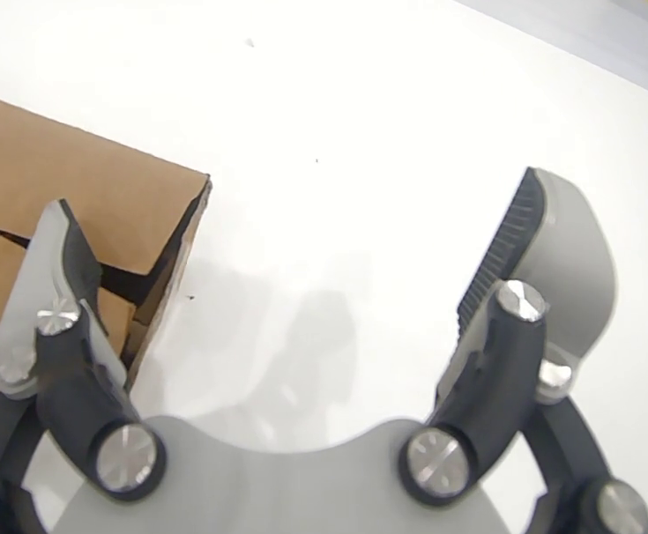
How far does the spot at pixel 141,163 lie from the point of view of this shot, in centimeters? Approximately 13.3 centimeters
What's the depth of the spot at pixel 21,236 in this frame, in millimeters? Approximately 110 millimeters
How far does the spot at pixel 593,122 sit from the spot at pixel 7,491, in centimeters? Approximately 46.4 centimeters
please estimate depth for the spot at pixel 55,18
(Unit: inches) Approximately 8.8 inches
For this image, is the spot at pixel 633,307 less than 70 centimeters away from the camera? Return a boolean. True
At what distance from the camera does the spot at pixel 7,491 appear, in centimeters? Approximately 7.3 centimeters
